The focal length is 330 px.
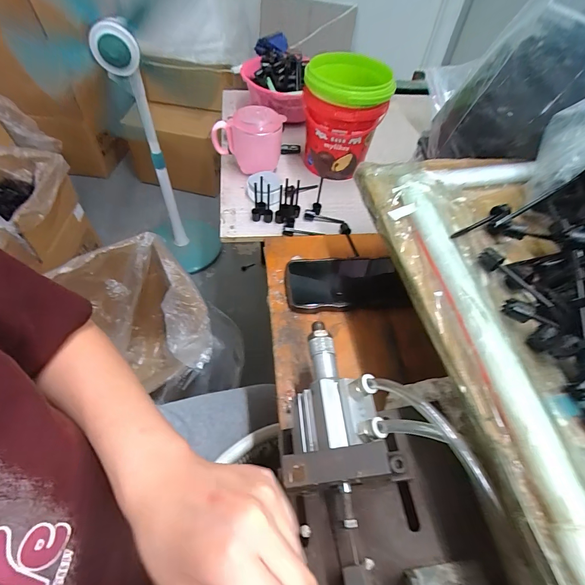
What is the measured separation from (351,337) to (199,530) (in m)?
0.263

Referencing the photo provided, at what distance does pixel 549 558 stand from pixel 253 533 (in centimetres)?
14.7

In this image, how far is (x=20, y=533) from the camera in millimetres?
167

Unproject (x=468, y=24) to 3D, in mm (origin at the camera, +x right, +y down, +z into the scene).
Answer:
(761, -1163, 1425)

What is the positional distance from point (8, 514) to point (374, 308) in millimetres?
359

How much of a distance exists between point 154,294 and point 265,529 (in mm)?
901

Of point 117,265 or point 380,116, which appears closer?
point 380,116

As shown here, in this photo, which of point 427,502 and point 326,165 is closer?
point 427,502

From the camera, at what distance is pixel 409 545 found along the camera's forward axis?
0.783 ft

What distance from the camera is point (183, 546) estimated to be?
16.8cm

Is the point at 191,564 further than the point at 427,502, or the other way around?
the point at 427,502

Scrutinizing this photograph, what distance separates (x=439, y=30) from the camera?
58.74 inches

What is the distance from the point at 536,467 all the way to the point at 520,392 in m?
0.042

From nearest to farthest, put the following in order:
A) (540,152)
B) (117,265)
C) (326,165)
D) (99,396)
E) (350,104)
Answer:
(99,396) < (540,152) < (350,104) < (326,165) < (117,265)

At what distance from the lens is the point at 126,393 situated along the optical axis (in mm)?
254

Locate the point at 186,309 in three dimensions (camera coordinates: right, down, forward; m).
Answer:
(-0.238, 0.037, 0.739)

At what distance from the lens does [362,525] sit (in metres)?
0.252

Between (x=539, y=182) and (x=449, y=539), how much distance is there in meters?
0.318

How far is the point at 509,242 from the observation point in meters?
0.305

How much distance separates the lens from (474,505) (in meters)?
0.242

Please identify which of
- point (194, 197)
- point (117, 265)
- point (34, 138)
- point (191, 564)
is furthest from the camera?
point (194, 197)

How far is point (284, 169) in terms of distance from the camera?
22.96 inches

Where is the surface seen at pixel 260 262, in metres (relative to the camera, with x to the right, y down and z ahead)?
(-0.132, -0.125, 1.370)
